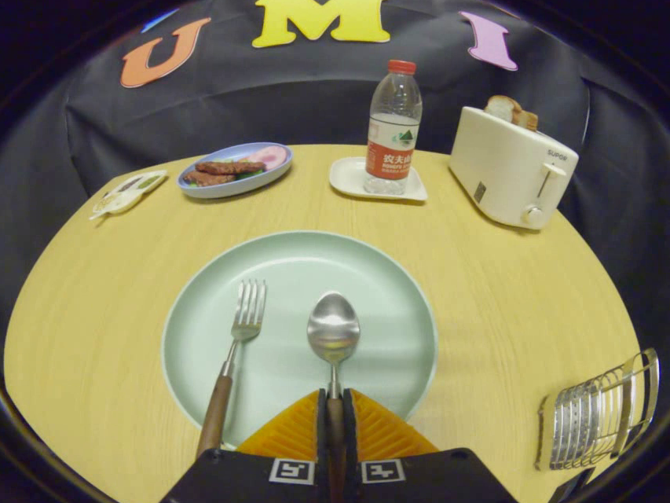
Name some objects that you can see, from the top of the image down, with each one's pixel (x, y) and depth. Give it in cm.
plastic water bottle: [397, 103], 20.6 cm
brown sausage: [216, 168], 33.1 cm
small white plate: [347, 175], 36.9 cm
white toaster: [516, 175], 22.7 cm
blue oval plate: [243, 185], 31.6 cm
fork with wooden handle: [250, 303], 20.7 cm
light green plate: [393, 362], 17.5 cm

